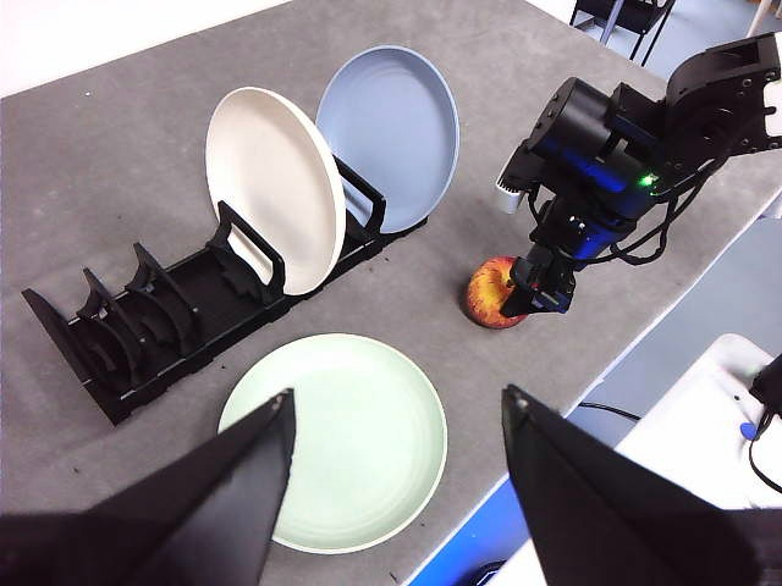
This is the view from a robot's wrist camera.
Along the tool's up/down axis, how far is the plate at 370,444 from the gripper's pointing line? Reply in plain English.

Just 23.6cm down.

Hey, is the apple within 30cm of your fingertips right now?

No

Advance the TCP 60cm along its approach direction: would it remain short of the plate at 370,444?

No

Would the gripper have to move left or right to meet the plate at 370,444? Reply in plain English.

From what I can see, left.

